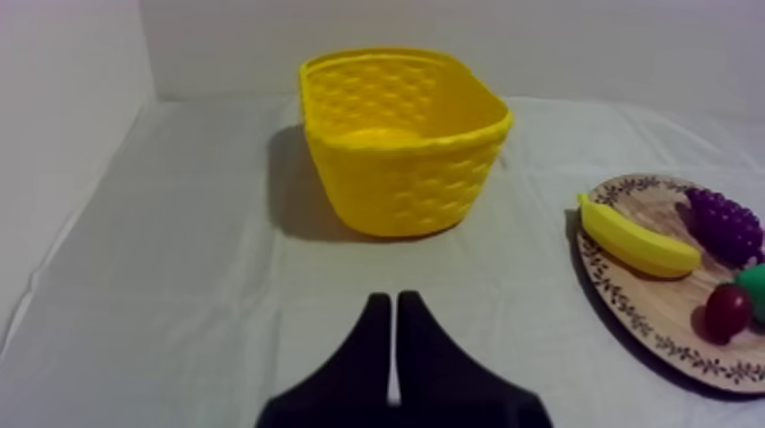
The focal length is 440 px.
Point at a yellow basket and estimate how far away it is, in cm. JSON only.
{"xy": [408, 122], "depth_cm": 56.8}
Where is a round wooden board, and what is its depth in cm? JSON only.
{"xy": [657, 305], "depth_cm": 35.1}
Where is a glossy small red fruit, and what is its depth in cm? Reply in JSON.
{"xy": [729, 303], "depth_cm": 30.0}
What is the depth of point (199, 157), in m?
0.529
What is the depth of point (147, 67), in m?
0.613
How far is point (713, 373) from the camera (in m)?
0.277
